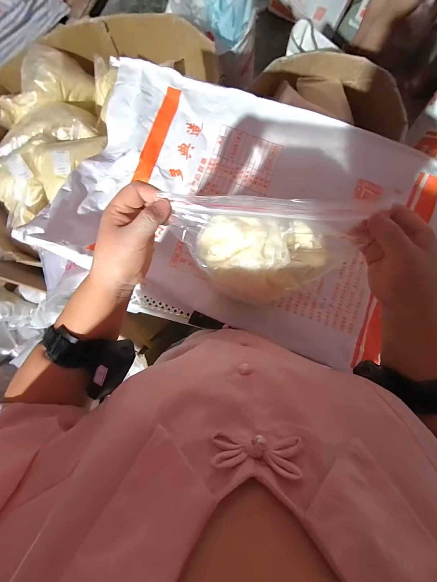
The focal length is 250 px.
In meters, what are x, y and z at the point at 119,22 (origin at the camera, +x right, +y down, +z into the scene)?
(-0.313, -0.854, 0.778)

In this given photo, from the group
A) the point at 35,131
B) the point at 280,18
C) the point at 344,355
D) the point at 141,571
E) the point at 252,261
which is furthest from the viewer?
the point at 280,18

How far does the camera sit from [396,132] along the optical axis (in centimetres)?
73.3

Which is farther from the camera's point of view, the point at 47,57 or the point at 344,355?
the point at 47,57

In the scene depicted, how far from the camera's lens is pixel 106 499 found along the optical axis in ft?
0.49

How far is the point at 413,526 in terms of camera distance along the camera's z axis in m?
0.14

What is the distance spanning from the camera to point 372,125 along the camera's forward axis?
80.6 cm

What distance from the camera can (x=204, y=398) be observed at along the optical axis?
0.677 feet

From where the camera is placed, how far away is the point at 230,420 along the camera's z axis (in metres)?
0.20

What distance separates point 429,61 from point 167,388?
2.25 metres

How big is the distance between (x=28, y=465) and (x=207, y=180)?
48.4cm

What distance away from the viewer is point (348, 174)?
0.48m

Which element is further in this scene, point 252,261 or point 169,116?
point 169,116

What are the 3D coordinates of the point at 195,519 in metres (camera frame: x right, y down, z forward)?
(-0.013, 0.128, 0.139)

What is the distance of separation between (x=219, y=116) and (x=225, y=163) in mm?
92

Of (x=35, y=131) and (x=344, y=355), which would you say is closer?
(x=344, y=355)

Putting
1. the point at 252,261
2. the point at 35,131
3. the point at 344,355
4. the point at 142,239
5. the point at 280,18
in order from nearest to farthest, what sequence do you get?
1. the point at 142,239
2. the point at 252,261
3. the point at 344,355
4. the point at 35,131
5. the point at 280,18

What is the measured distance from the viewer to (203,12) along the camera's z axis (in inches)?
33.34

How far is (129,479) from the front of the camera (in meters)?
0.16

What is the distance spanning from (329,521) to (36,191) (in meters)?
0.96

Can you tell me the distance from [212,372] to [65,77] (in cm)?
106.7

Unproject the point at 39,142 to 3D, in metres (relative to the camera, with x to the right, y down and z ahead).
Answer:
(-0.516, -0.428, 0.713)

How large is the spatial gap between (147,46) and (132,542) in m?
1.23
